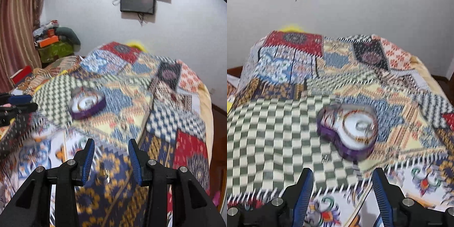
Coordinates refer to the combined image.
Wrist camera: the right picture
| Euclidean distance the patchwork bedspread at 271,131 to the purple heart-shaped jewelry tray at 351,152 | 13 centimeters |
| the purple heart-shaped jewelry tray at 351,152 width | 9 centimeters |
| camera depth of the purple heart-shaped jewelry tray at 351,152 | 22 centimeters |
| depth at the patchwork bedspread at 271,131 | 24 centimeters |
